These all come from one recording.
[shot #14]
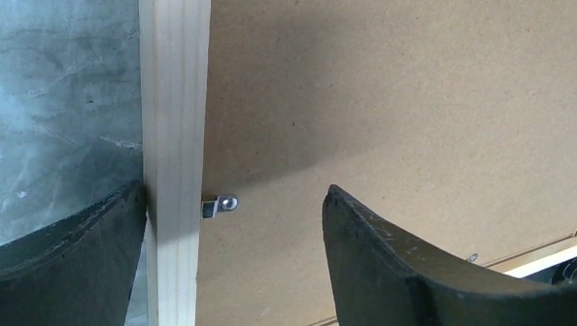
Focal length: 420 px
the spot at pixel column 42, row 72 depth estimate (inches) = 4
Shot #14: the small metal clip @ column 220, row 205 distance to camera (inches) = 6
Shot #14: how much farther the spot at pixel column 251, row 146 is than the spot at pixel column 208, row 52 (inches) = 1
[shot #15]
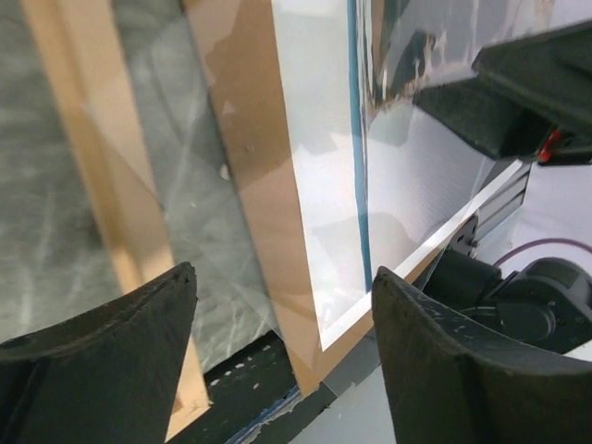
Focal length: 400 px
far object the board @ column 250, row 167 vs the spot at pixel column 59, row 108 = board @ column 250, row 167
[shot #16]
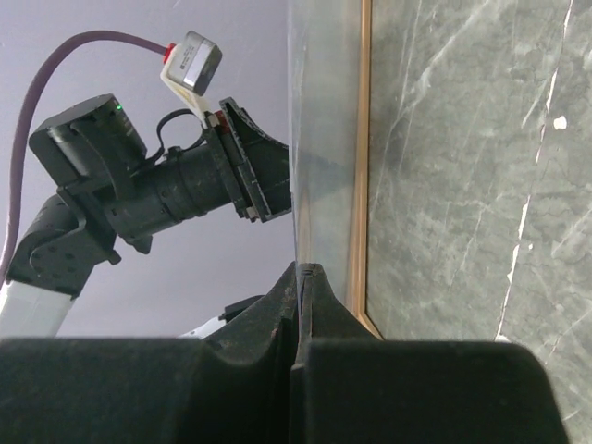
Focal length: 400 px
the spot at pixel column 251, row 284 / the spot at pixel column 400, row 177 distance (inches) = 21
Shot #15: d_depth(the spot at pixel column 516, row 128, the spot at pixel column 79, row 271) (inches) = 5
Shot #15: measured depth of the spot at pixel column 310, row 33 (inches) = 8
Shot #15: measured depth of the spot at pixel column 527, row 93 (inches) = 8
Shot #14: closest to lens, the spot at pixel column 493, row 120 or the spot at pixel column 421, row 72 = spot at pixel column 421, row 72
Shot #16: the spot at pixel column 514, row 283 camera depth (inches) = 8
